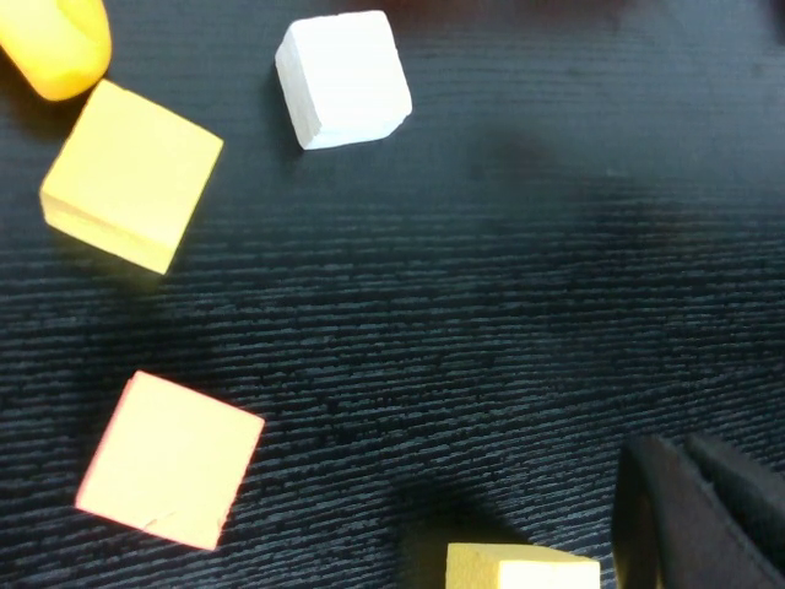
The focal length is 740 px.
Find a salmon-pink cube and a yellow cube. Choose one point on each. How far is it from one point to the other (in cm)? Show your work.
Salmon-pink cube: pixel (164, 475), depth ≈ 19.0 cm
Yellow cube: pixel (126, 178), depth ≈ 20.1 cm
Offset across the image ≈ 7.9 cm
Depth offset = 20.1 - 19.0 = 1.1 cm
Distance = √(offset across the image² + depth offset²) = √(7.9² + 1.1²) = 8.0 cm
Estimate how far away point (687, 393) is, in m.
0.307
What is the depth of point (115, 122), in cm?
20.3
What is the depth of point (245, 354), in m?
0.242
